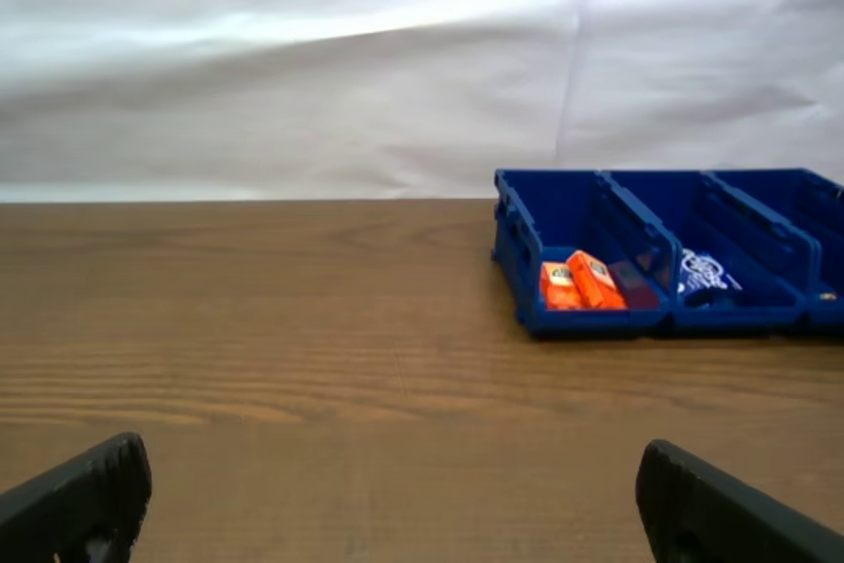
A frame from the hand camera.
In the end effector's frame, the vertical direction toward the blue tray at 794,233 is down.
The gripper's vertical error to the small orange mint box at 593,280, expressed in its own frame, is 10.1 cm down.
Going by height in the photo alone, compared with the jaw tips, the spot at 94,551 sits lower.
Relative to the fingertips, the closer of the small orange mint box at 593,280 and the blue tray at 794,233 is the small orange mint box.
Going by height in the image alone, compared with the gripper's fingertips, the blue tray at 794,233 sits higher.
